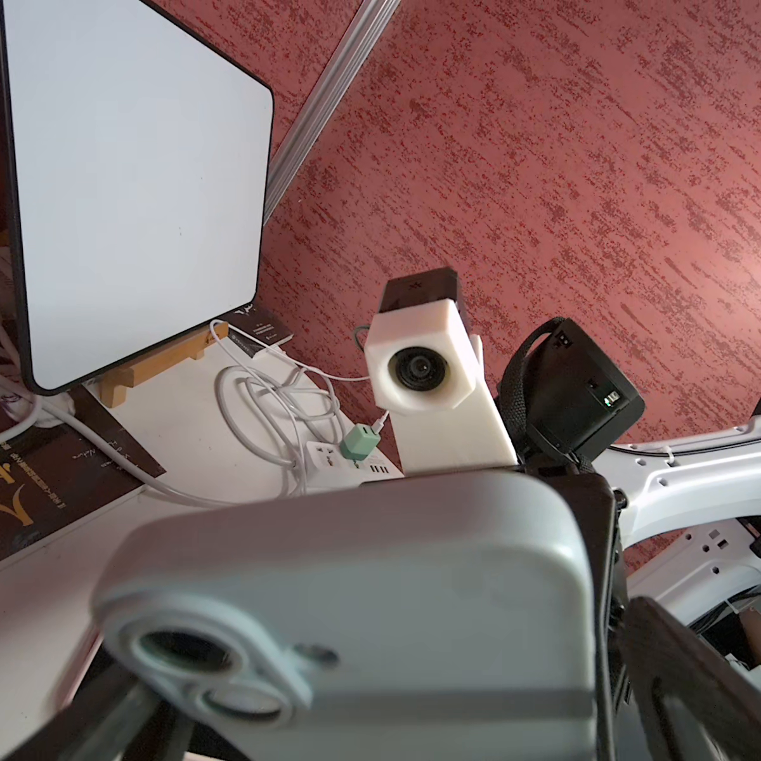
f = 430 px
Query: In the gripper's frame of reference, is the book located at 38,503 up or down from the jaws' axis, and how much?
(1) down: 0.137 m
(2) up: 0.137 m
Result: (1)
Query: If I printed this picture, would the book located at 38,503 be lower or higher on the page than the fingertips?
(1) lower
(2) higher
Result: (2)
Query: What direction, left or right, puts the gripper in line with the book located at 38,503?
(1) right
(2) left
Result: (2)
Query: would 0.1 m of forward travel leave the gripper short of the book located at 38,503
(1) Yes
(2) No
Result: (1)
